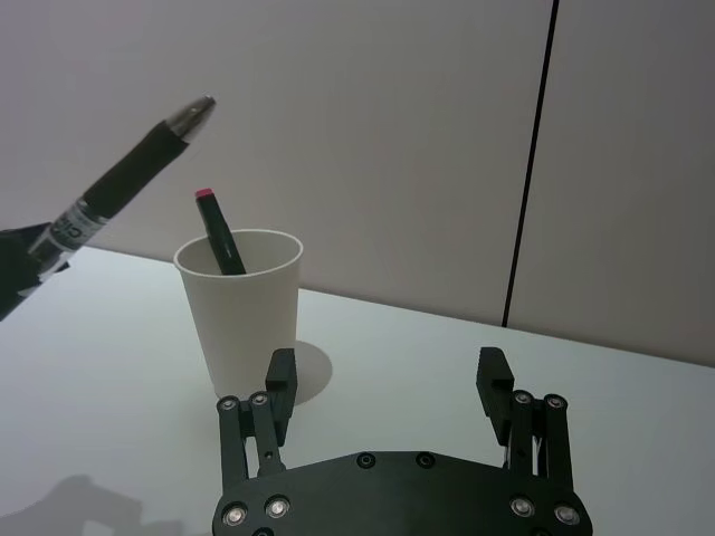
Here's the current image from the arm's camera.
**I want to know how far the cup seen at column 246, row 314 is from the camera.
A) 15 cm
B) 8 cm
C) 29 cm
D) 4 cm**
C

**Next, the distance between pixel column 629, row 176 and the cup seen at column 246, row 314.
A) 18 cm
B) 32 cm**
B

**Work out how far pixel column 450, row 385 is from the camera's viewpoint.
A) 50 cm
B) 70 cm
C) 36 cm**
C

**what depth is pixel column 629, row 176 at
A) 55 cm
B) 14 cm
C) 23 cm
D) 35 cm**
D

**Compare pixel column 571, row 412 with pixel column 697, row 470: which one is closer to the camera?
A) pixel column 697, row 470
B) pixel column 571, row 412**
A

**Give me the depth of pixel column 178, row 384.
A) 99 cm
B) 59 cm
C) 35 cm
D) 21 cm**
C

